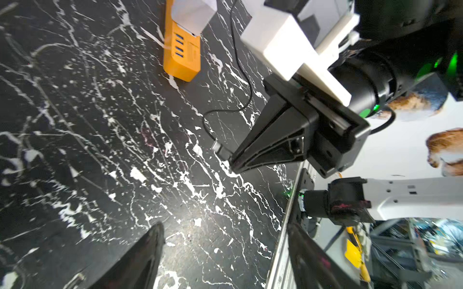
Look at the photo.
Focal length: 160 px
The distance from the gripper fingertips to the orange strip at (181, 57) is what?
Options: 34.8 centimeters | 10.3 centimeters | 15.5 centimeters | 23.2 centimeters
23.2 centimeters
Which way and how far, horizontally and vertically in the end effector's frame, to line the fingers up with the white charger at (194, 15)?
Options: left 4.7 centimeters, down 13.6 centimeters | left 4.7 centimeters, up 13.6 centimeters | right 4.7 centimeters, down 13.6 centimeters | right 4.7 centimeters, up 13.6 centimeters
left 4.7 centimeters, up 13.6 centimeters
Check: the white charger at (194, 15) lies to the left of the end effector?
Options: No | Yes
Yes
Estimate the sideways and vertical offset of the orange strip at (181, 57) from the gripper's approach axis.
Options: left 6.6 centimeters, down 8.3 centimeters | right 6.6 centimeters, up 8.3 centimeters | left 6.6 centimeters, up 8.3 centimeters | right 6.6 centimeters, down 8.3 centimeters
left 6.6 centimeters, up 8.3 centimeters
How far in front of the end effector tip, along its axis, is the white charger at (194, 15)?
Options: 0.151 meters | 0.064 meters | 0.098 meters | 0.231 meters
0.231 meters
